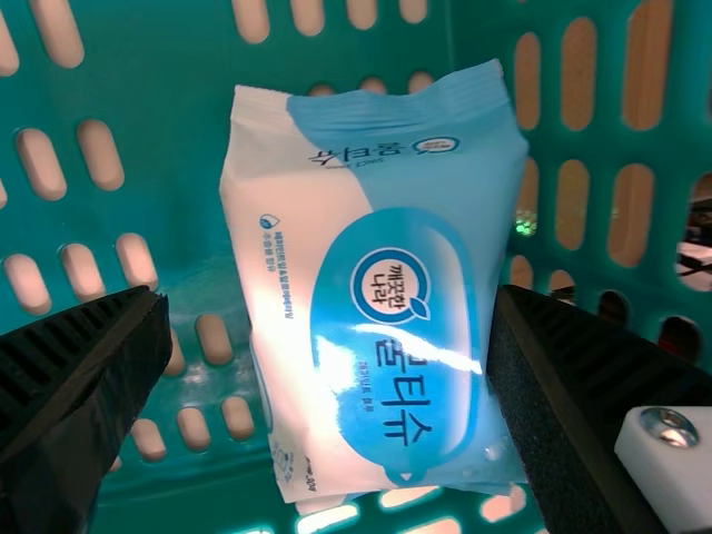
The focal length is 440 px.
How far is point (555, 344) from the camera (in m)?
0.090
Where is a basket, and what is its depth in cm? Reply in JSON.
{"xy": [117, 86], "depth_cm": 13.0}
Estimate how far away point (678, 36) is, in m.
0.082
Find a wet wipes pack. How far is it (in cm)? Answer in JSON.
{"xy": [369, 203], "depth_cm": 10.6}
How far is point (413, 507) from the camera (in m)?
0.164
